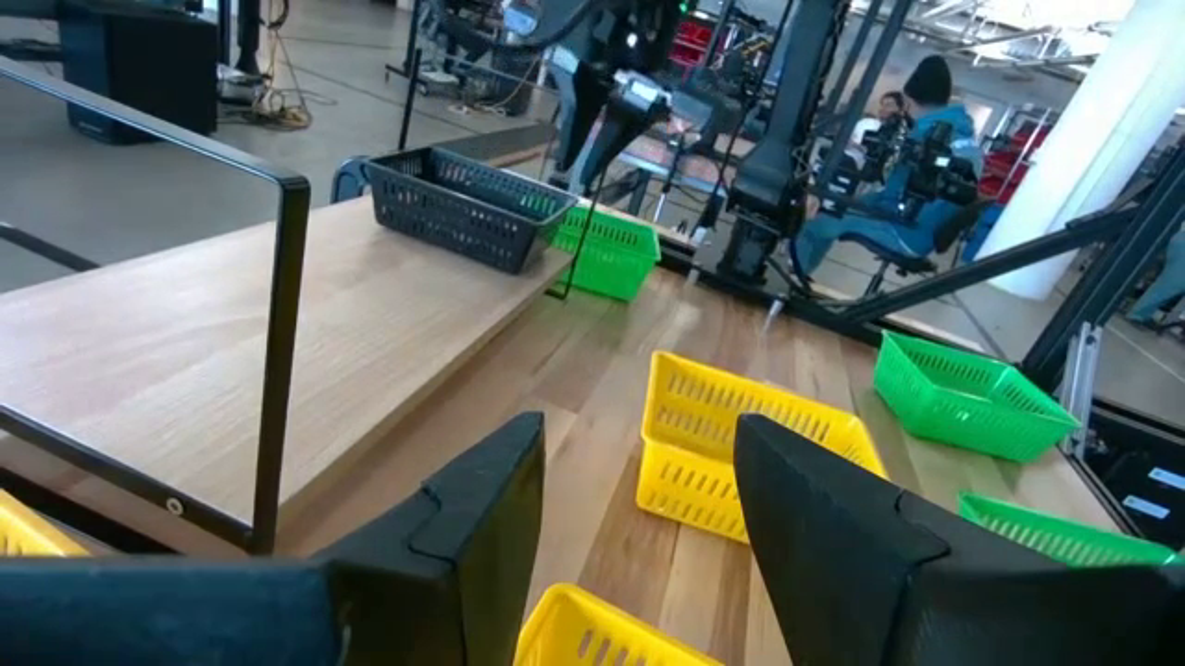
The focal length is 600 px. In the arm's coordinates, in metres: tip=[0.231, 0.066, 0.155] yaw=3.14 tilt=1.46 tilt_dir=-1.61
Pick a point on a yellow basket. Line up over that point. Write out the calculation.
Yellow basket: pixel (697, 396)
Going straight down, the gripper lands: below the image
Offset right in the image: about 0.103 m
Offset up in the image: about 0.279 m
Image right, in the arm's axes = (cos(yaw), sin(yaw)) = (cos(3.14), sin(3.14)) = (-1.000, 0.002)
Image up, in the arm's axes = (-sin(yaw), cos(yaw)) = (-0.002, -1.000)
Move = offset right * image right + offset up * image up = 0.103 * (-1.000, 0.002) + 0.279 * (-0.002, -1.000) = (-0.104, -0.279) m
Target = tip + move = (0.231, 0.066) + (-0.104, -0.279) = (0.127, -0.213) m
Length of the move = sqrt((-0.104)^2 + (-0.279)^2) = 0.298 m
Lined up already (within 0.02 m)? 0.298 >= 0.02, so no
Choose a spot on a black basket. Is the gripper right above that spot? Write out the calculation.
Black basket: pixel (474, 209)
Going straight down, the gripper lands: below the image
Offset right in the image: about -0.091 m
Offset up in the image: about 0.390 m
Image right, in the arm's axes = (cos(yaw), sin(yaw)) = (cos(3.14), sin(3.14)) = (-1.000, 0.002)
Image up, in the arm's axes = (-sin(yaw), cos(yaw)) = (-0.002, -1.000)
Move = offset right * image right + offset up * image up = -0.091 * (-1.000, 0.002) + 0.390 * (-0.002, -1.000) = (0.090, -0.390) m
Target = tip + move = (0.231, 0.066) + (0.090, -0.390) = (0.321, -0.324) m
Length of the move = sqrt(0.090^2 + (-0.390)^2) = 0.400 m
Lined up (within 0.02 m)? 0.400 >= 0.02, so no
